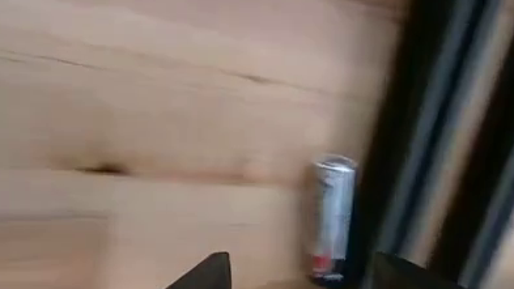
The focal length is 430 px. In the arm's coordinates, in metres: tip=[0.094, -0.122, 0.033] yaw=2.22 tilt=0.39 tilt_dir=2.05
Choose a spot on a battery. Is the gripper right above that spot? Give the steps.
Battery: pixel (334, 168)
Going straight down, the gripper lands at: (243, 193)
Gap right in the image ≈ 0.036 m
Gap up in the image ≈ 0.005 m
Image right, in the arm's axes = (cos(yaw), sin(yaw)) = (cos(2.22), sin(2.22)) = (-0.605, 0.797)
Image up, in the arm's axes = (-sin(yaw), cos(yaw)) = (-0.797, -0.605)
Move = gap right × image right + gap up × image up = 0.036 × (-0.605, 0.797) + 0.005 × (-0.797, -0.605) = (-0.026, 0.026) m
Goal = tip + move = (0.094, -0.122) + (-0.026, 0.026) = (0.068, -0.096) m
Length of the move = √((-0.026)² + 0.026²) = 0.037 m
Lined up (within 0.02 m)? 0.037 ≥ 0.02, so no
